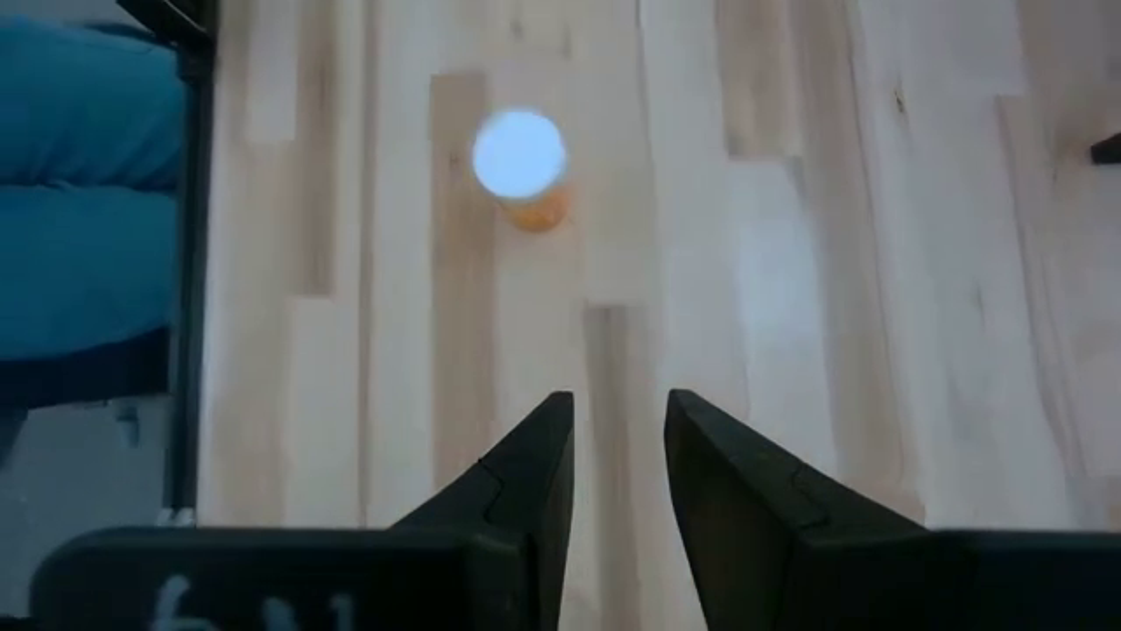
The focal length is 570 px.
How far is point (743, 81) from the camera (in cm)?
34.1
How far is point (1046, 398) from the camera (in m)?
0.30
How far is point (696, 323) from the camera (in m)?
0.32
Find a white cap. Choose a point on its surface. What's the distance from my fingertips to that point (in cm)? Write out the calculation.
Where the fingertips would meet: at (620, 416), depth ≈ 10.9 cm
White cap: at (519, 156), depth ≈ 27.4 cm
Forward = object depth − fingertip depth = 27.4 − 10.9 = 16.5 cm
Right of the fingertips ≈ -3.3 cm
Down from the fingertips ≈ -9.7 cm
Straight-line distance = √(forward² + right² + down²) = √(16.5² + (-3.3)² + (-9.7)²) = 19.4 cm
